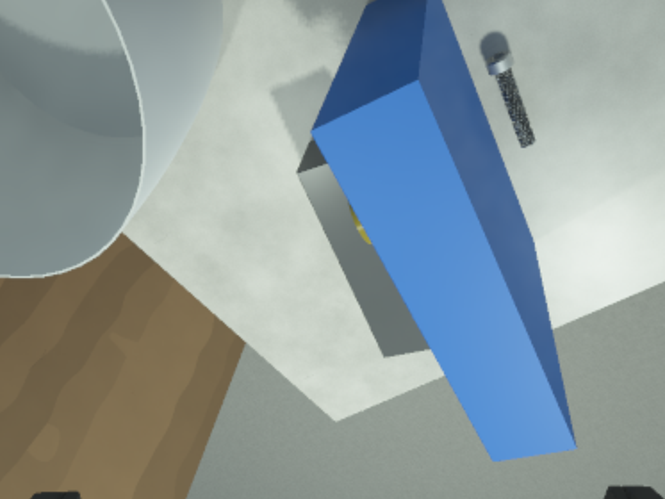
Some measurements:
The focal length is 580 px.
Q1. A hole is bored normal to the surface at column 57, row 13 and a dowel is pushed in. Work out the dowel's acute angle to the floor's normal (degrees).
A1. 0

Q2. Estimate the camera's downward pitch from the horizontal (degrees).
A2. 55

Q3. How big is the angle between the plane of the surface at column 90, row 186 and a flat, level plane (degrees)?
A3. 84

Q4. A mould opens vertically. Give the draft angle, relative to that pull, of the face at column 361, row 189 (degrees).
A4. 90

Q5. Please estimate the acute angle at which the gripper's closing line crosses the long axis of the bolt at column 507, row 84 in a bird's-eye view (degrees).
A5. 59

